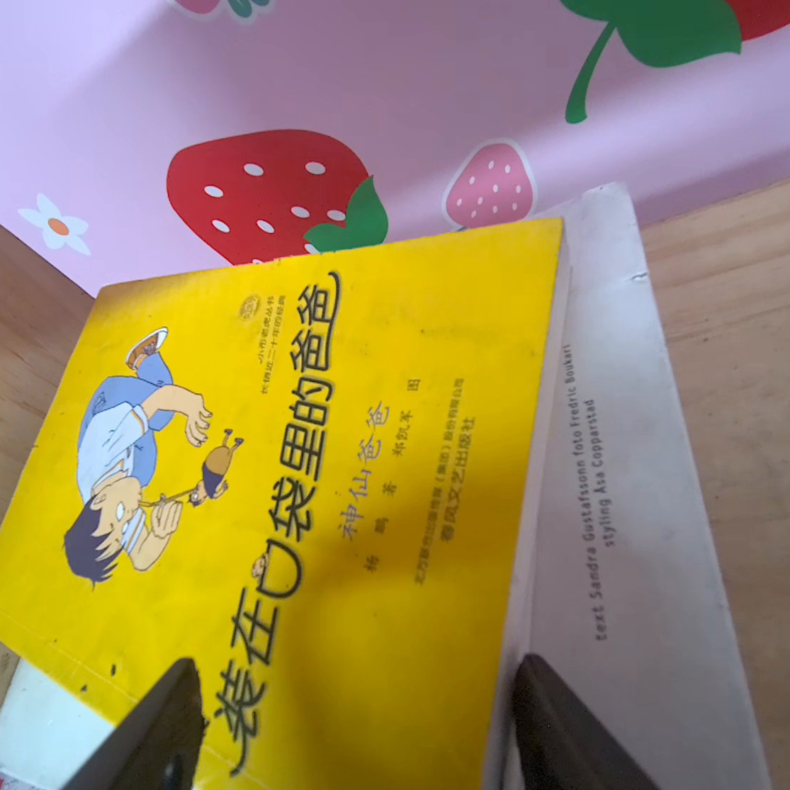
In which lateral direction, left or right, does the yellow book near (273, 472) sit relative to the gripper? Left
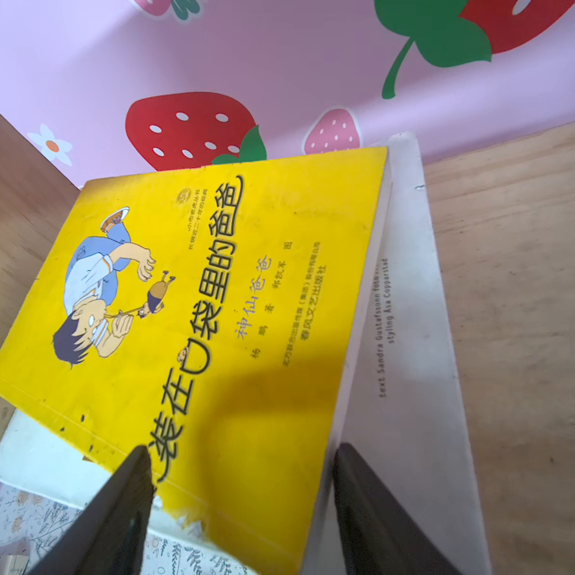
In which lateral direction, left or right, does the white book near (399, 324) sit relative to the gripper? Right
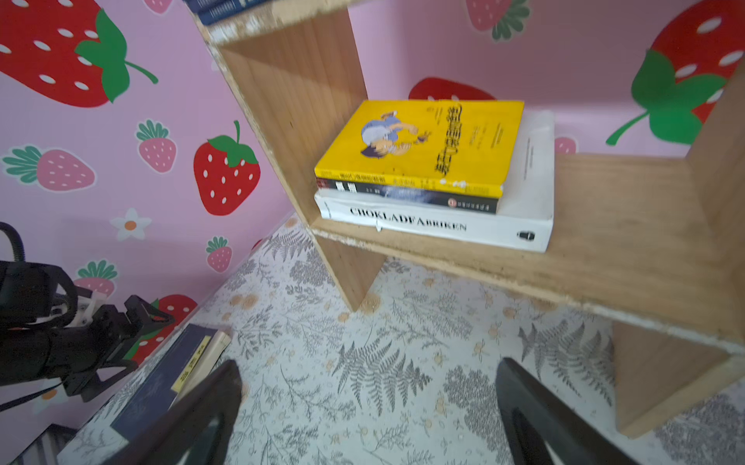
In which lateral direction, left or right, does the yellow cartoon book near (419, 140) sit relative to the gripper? Right
